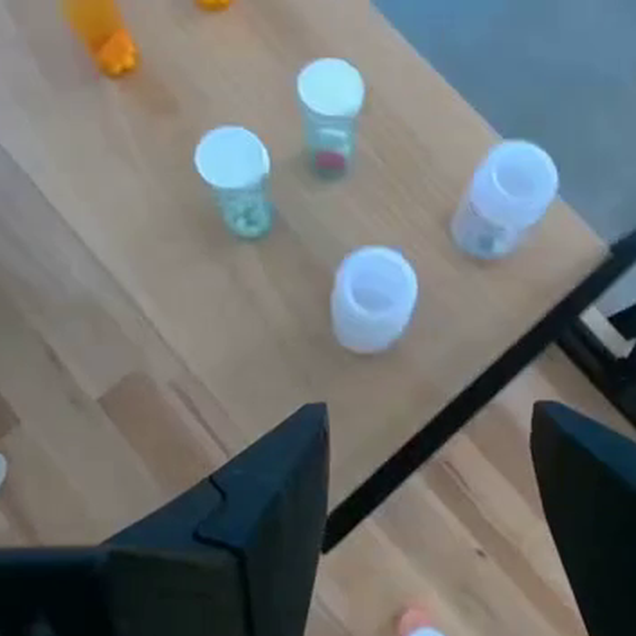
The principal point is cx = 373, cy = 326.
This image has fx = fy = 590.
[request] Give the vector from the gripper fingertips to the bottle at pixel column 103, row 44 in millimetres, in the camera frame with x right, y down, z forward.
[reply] -143, -151, 165
